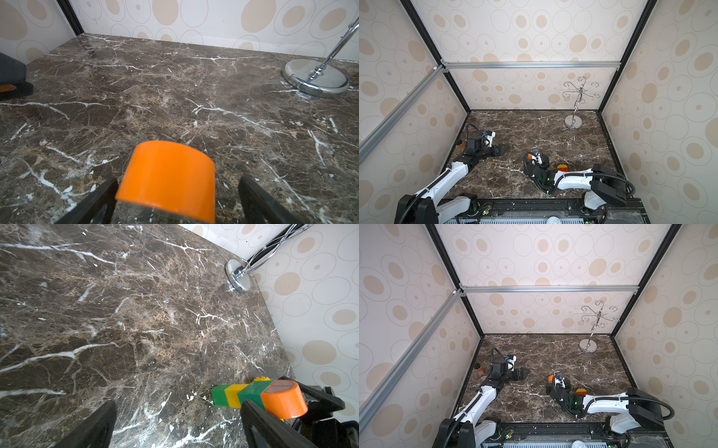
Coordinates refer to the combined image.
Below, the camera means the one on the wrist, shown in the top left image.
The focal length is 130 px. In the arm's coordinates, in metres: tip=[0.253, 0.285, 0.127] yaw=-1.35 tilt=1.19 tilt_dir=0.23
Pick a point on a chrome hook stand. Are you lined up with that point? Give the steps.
Chrome hook stand: at (314, 79)
Going straight down, the gripper lands at: (180, 182)
Offset right in the image ≈ 0.348 m
Offset up in the image ≈ 0.251 m
Image right, in the arm's axes = (cos(yaw), sin(yaw)) = (cos(-1.35), sin(-1.35)) = (0.219, -0.976)
Image up, in the arm's axes = (-sin(yaw), cos(yaw)) = (0.976, 0.219)
Move = offset right · image right + offset up · image up = 0.348 · (0.219, -0.976) + 0.251 · (0.976, 0.219) = (0.321, -0.285) m
New position = tip + move = (0.253, 0.285) + (0.321, -0.285) = (0.574, 0.000) m
Length of the move = √(0.321² + (-0.285)²) = 0.429 m
Lined up (within 0.02 m)? 0.429 ≥ 0.02, so no
